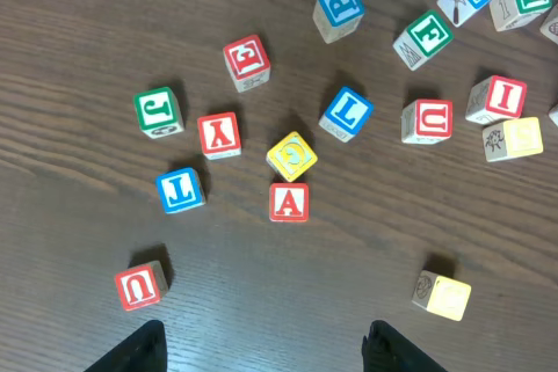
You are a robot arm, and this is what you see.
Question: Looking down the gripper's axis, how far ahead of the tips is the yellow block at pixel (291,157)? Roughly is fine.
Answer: 22 cm.

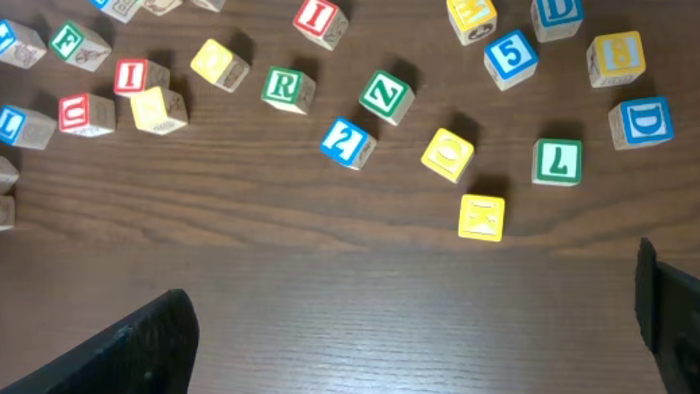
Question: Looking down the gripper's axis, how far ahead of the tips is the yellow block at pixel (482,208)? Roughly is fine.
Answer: 19 cm.

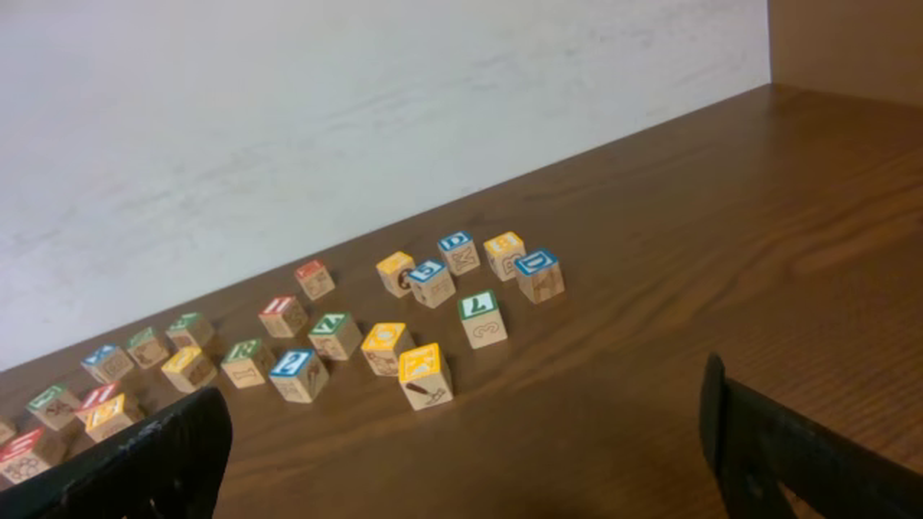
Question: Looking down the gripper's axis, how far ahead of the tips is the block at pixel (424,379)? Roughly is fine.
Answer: 19 cm.

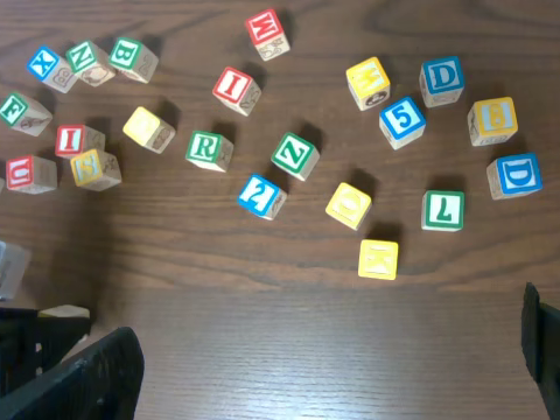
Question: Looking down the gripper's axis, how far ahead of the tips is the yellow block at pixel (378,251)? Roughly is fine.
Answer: 20 cm.

